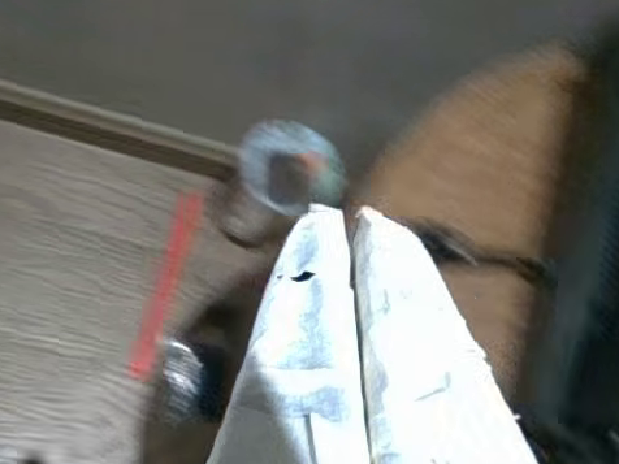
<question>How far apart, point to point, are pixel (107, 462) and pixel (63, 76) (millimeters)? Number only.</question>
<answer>417</answer>
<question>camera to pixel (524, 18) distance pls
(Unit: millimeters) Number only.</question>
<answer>623</answer>
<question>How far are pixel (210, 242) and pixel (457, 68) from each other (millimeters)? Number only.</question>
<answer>404</answer>
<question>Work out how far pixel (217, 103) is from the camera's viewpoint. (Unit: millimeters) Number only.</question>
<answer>853</answer>
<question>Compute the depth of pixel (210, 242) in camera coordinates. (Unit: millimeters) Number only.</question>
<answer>995</answer>
